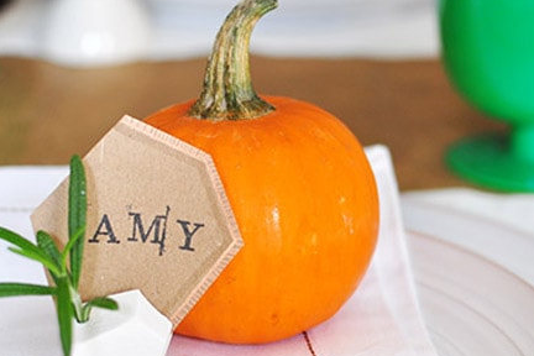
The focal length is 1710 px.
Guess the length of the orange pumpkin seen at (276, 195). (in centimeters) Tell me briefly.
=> Maybe 10.5 cm.
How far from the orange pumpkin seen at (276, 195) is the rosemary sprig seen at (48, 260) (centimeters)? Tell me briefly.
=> Estimated: 7.5 cm.
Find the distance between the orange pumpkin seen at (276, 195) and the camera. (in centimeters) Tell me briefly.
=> 53.1 cm from the camera.
